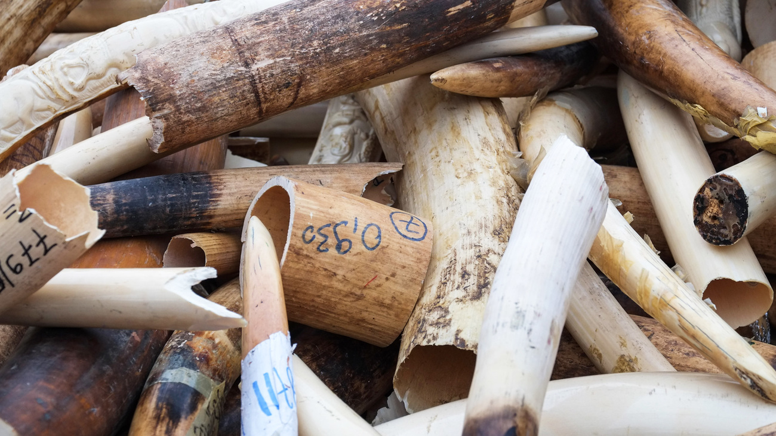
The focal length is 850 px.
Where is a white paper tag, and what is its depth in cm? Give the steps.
Pixel: (269, 389)
Edge pixels: (268, 435), (271, 334)
Apparent size = √((271 - 268)² + (435 - 334)²) = 101 px
Real size ≈ 8.0 cm
Depth = focal length · real size / apparent size = 850 · 8.0 / 101 = 67.3 cm
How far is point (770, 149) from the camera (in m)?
0.85
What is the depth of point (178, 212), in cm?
84.8
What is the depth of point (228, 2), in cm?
100.0
